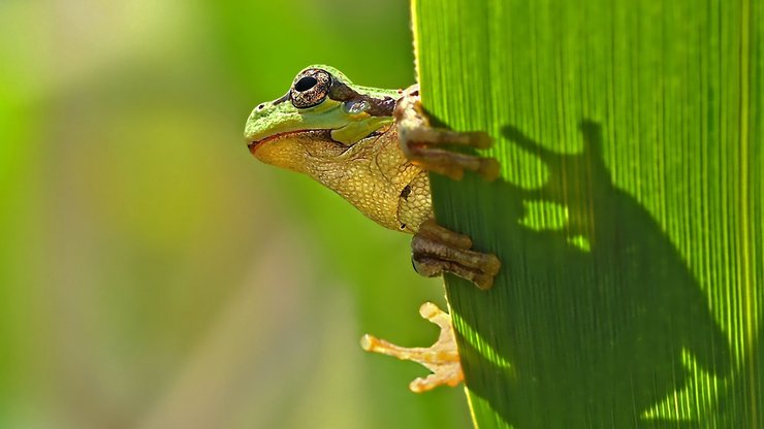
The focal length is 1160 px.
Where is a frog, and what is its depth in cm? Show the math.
Position in the image: (381, 179)
Endpoints: (307, 68), (462, 377)
Size in the image = √((462 - 307)² + (377 - 68)²) = 346 px
Real size ≈ 2.9 cm
Depth = focal length × real size / size in the image = 1160 × 2.9 / 346 = 9.7 cm
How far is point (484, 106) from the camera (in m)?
0.07
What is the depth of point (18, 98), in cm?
13.6
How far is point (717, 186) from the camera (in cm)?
6.9
